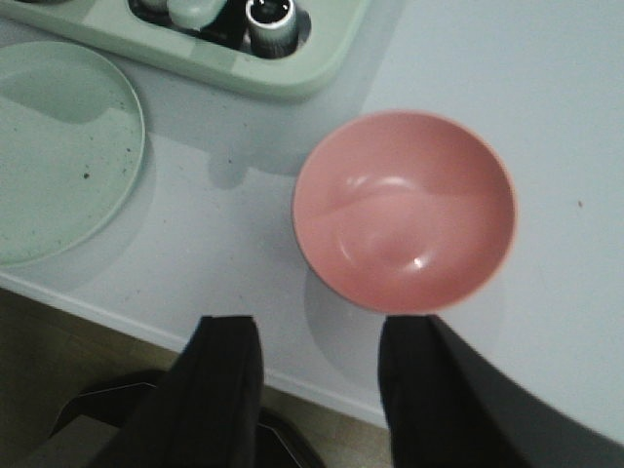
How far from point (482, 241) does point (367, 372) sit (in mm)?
115

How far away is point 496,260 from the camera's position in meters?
0.279

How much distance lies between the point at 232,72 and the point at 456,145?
159 mm

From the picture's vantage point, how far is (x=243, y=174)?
36.7 cm

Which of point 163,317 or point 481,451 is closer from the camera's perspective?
point 481,451

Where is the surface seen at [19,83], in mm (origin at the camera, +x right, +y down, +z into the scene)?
(-234, -113, 391)

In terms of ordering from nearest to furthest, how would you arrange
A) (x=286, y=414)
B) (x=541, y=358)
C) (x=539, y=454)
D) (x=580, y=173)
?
(x=539, y=454)
(x=541, y=358)
(x=580, y=173)
(x=286, y=414)

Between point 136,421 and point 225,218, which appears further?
point 225,218

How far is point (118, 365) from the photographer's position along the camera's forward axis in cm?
110.3

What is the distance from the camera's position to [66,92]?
38.7 centimetres

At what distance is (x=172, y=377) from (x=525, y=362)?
0.292 m

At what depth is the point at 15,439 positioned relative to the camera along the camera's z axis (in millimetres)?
1068

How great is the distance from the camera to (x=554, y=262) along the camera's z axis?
13.23 inches

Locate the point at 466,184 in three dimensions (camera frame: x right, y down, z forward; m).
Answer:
(0.108, -0.026, 0.329)

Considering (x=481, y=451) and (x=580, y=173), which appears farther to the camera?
(x=580, y=173)

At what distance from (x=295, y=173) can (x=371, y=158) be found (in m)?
0.061

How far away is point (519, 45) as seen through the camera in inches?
15.22

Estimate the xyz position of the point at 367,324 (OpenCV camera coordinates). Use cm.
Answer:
(4.0, 7.0, 33.1)

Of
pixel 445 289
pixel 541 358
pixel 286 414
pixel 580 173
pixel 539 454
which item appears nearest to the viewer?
pixel 539 454

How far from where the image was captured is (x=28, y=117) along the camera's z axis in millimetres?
383

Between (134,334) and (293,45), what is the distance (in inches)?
9.01

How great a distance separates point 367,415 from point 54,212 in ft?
0.875

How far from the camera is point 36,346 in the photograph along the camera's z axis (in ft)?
3.693
